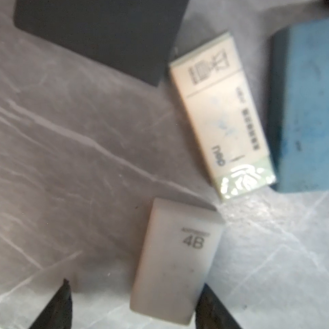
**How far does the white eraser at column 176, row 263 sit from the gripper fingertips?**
2.8 centimetres.

